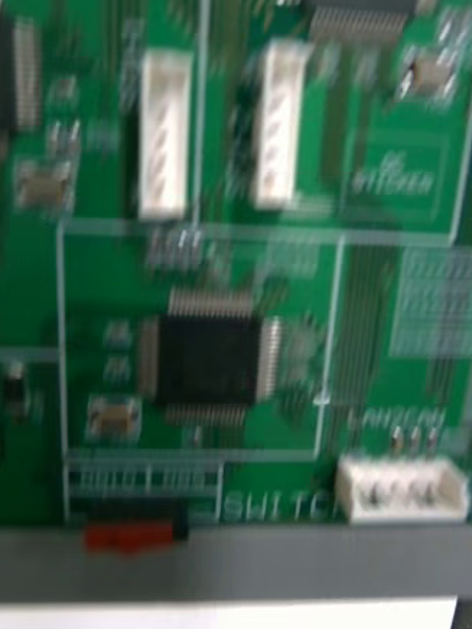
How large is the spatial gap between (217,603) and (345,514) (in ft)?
0.059

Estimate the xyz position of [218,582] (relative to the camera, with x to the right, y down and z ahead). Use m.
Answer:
(-0.002, 0.030, 0.064)

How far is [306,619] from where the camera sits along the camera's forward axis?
0.814ft

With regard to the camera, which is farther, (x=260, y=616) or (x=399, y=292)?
(x=260, y=616)

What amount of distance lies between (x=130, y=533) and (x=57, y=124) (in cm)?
3.8

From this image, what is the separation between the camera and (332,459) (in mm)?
60

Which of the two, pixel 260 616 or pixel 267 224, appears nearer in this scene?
pixel 267 224

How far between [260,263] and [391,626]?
25.7 centimetres

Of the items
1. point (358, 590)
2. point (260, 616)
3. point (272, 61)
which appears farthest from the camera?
point (260, 616)

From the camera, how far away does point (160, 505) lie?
58 millimetres

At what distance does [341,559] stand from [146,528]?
24 millimetres

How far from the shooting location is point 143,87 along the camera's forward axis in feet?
0.147

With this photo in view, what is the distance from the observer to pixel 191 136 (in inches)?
1.92

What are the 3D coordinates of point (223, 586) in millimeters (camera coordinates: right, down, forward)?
(-1, 31, 64)

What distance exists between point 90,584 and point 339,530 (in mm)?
28

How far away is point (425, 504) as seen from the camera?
0.194 ft

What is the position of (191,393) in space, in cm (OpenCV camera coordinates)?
(-0.4, 0.8, 5.6)

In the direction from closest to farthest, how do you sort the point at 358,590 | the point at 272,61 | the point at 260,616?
the point at 272,61 < the point at 358,590 < the point at 260,616

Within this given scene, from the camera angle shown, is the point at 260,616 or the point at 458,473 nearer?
the point at 458,473

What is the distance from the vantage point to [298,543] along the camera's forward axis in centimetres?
6.3

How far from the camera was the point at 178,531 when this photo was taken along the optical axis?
0.182 ft

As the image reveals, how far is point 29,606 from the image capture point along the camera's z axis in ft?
0.203
